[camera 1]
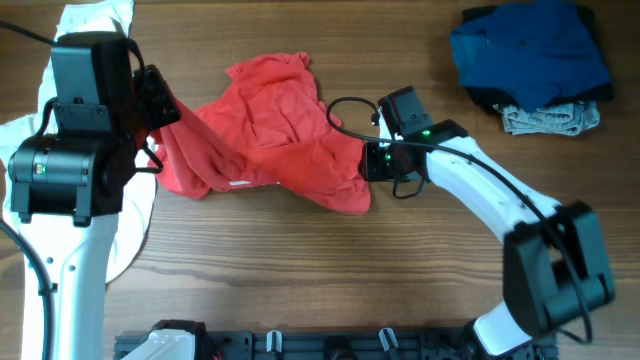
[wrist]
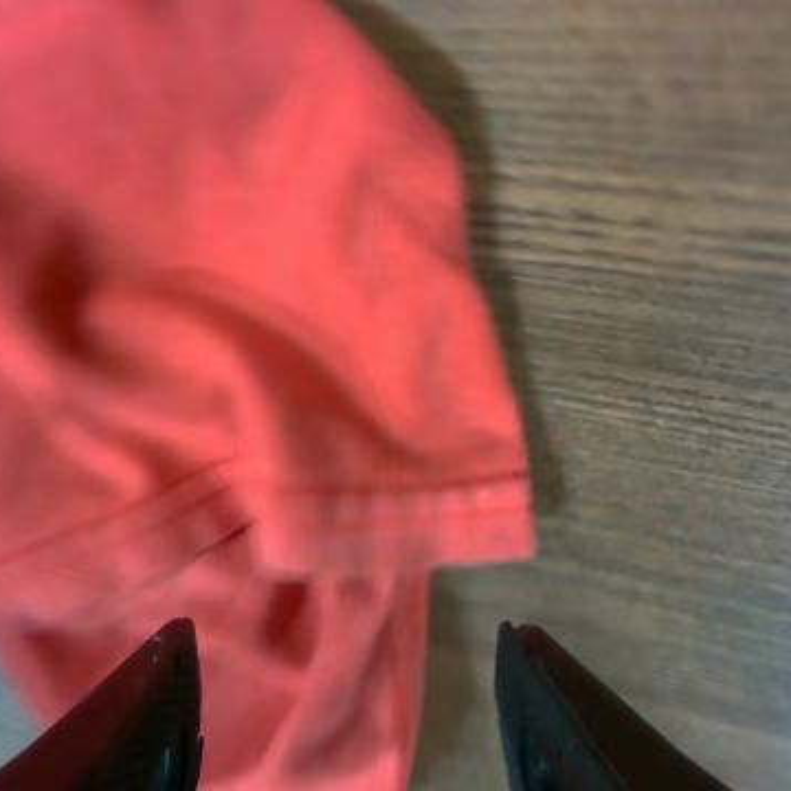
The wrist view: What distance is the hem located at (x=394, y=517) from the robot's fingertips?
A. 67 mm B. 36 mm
B
